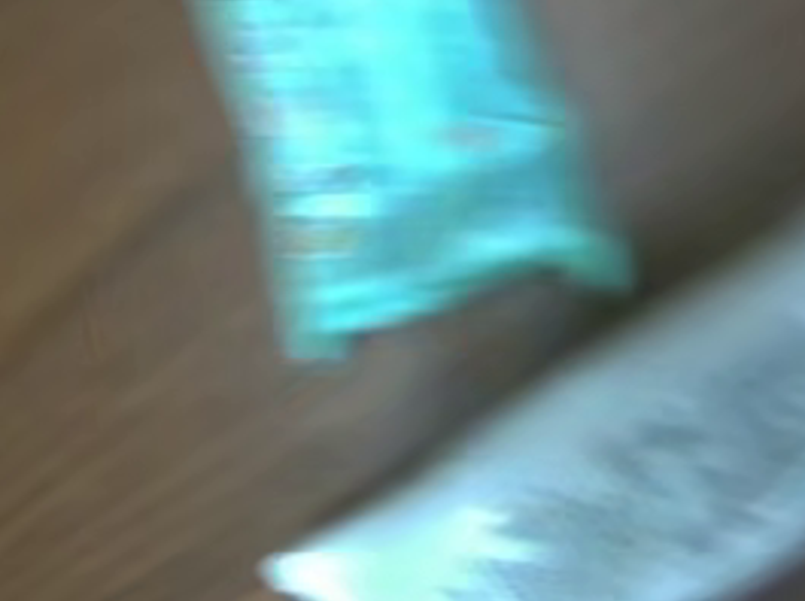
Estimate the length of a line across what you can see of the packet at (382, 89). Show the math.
Physical size: about 8.5 cm
Opposite edges: (237, 127), (534, 50)
Size in pixels = sqrt((534 - 237)^2 + (127 - 50)^2) = 307 px
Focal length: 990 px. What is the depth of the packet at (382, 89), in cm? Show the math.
Depth = focal length * physical size / size in pixels = 990 * 8.5 / 307 = 27.4 cm
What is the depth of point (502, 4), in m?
0.261
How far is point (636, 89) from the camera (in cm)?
25.4
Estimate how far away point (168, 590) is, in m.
0.306
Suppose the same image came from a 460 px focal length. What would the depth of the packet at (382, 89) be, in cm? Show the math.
Depth = focal length * physical size / size in pixels = 460 * 8.5 / 307 = 12.7 cm
